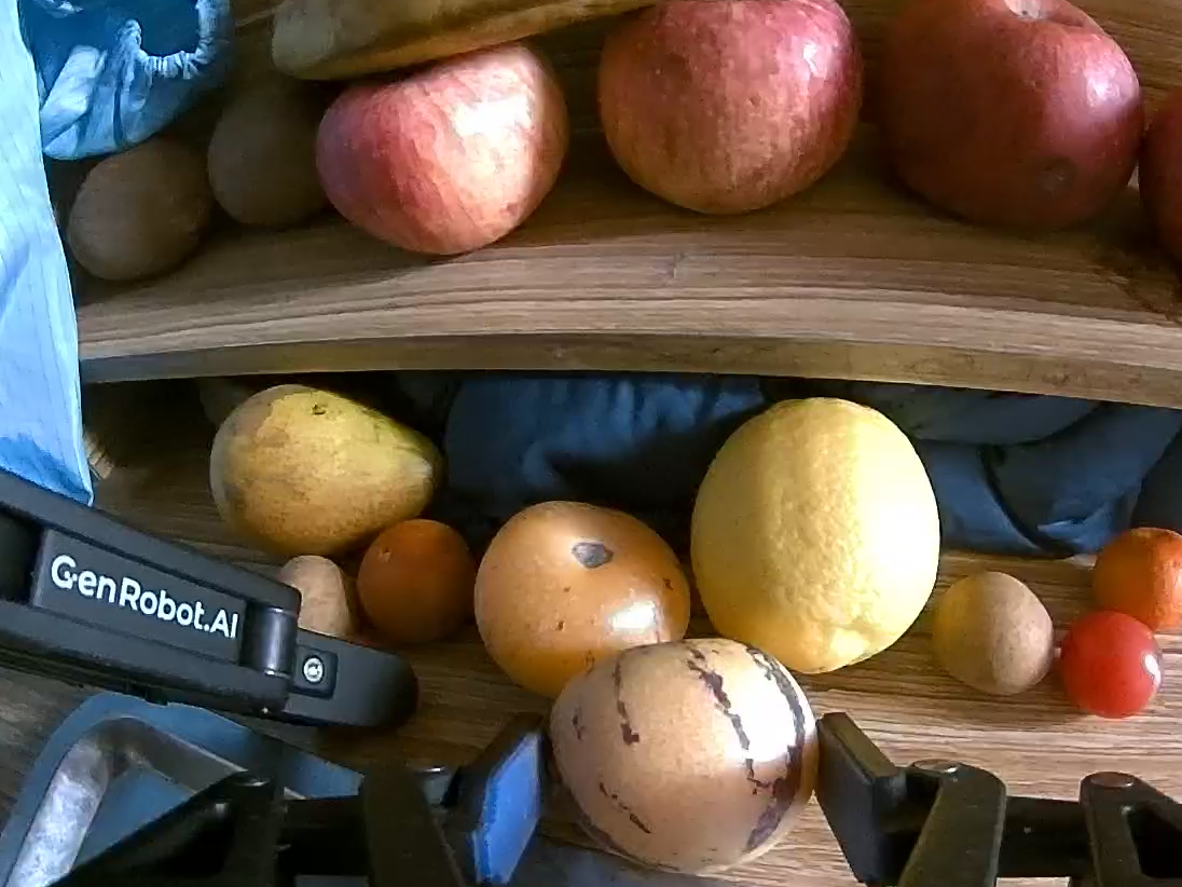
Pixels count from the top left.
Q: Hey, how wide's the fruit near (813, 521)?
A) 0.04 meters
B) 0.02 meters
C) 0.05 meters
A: C) 0.05 meters
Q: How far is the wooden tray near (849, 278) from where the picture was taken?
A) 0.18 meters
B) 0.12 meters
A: A) 0.18 meters
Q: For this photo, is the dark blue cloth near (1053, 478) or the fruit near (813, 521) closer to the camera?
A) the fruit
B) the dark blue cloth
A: A) the fruit
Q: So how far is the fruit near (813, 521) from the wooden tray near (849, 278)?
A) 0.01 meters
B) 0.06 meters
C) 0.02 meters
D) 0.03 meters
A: B) 0.06 meters
